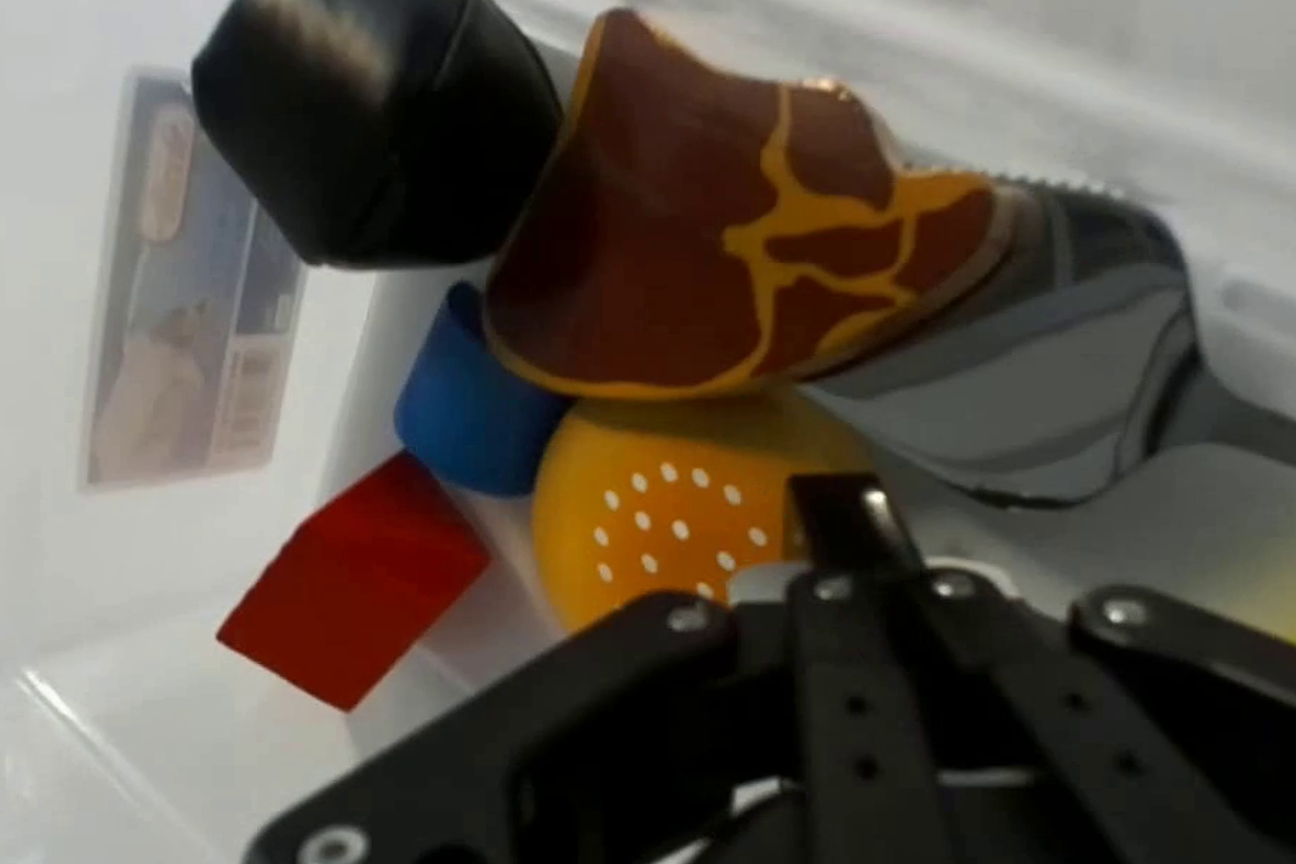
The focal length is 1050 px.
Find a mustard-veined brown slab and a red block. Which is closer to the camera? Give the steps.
Mustard-veined brown slab: pixel (673, 226), depth ≈ 15.8 cm
Red block: pixel (356, 583), depth ≈ 20.5 cm
Depths: 15.8 < 20.5
Closer: mustard-veined brown slab
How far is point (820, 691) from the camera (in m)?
0.099
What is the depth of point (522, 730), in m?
0.101
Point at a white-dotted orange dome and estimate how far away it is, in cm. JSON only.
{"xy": [660, 513], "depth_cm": 17.2}
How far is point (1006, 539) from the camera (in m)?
0.171
